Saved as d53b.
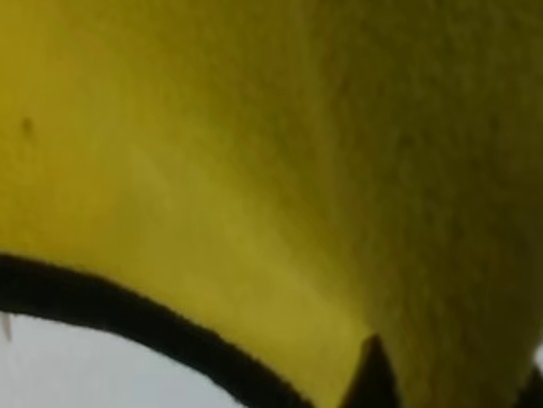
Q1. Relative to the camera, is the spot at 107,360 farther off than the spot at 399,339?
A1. Yes

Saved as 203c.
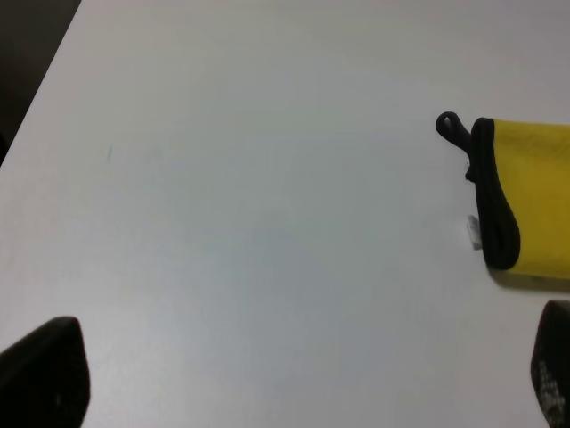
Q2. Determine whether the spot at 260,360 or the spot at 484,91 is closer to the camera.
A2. spot at 260,360

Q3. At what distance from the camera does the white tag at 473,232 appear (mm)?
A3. 393

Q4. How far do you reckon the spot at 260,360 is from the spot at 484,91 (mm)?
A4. 306

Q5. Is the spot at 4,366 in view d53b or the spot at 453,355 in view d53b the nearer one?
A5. spot at 453,355 in view d53b

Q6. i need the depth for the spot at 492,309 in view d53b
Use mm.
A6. 102

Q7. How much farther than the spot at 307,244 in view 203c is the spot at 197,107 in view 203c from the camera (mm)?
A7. 70

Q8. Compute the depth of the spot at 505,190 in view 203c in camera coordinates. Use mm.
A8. 402

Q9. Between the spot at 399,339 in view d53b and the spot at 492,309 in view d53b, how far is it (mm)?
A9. 10

